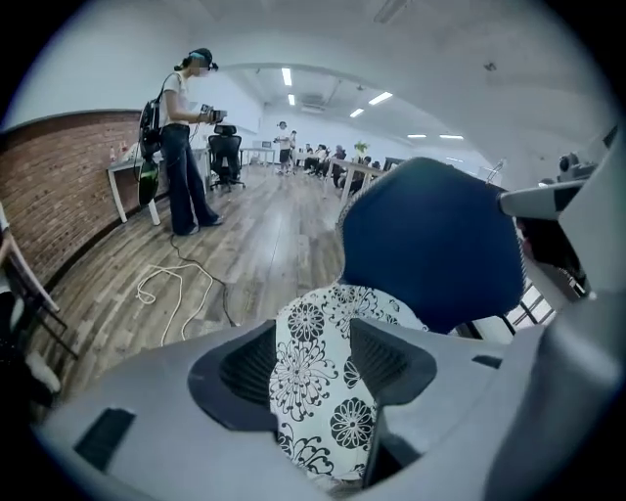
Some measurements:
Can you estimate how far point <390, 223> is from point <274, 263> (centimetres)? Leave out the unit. 91.9
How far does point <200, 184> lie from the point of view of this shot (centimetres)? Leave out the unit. 112.4
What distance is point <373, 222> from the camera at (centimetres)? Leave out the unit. 32.1
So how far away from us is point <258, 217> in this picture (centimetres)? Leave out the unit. 166.0
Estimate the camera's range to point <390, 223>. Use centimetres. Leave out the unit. 31.4
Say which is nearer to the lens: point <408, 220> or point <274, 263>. point <408, 220>
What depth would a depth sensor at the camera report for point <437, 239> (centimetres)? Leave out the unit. 28.6
